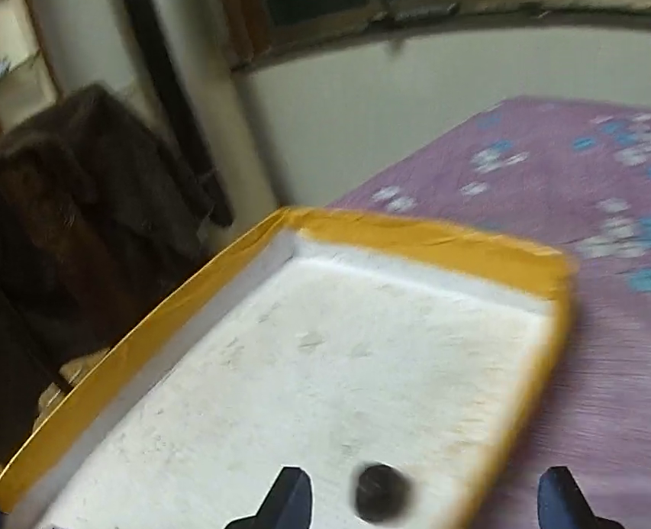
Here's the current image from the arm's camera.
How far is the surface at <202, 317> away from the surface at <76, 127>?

around 28.2 inches

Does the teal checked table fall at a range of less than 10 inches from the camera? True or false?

can't see any teal checked table

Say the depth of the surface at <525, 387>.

around 6.4 inches

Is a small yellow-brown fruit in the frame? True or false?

false

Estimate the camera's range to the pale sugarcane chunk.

can't see any pale sugarcane chunk

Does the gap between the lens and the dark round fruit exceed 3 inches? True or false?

true

